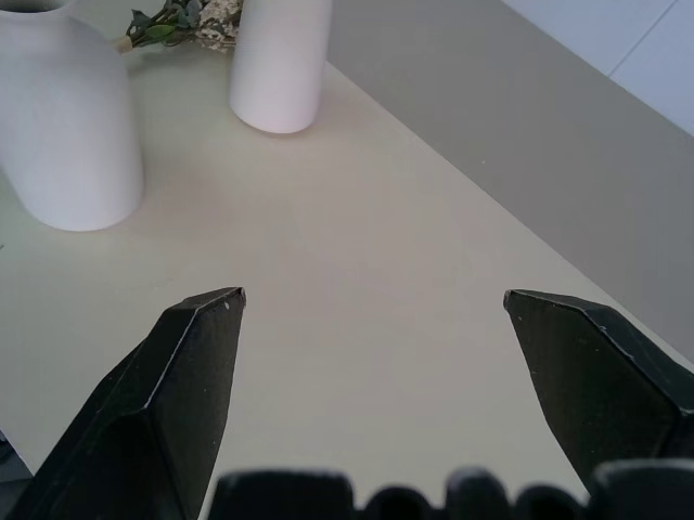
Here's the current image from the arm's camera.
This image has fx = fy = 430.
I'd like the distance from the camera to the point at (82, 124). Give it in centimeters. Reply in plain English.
The point at (82, 124) appears at a camera distance of 22.5 cm.

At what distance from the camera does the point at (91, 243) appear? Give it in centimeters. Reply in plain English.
The range from the camera to the point at (91, 243) is 28.3 cm.

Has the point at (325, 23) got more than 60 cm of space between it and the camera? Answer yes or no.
No

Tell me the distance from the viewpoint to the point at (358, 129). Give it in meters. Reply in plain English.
The camera is separated from the point at (358, 129) by 0.427 m.

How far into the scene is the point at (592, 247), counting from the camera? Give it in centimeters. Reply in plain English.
From the viewpoint of this photo, the point at (592, 247) is 43.1 cm away.

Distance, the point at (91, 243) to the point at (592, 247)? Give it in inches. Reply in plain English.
The distance of the point at (91, 243) from the point at (592, 247) is about 17.5 in.

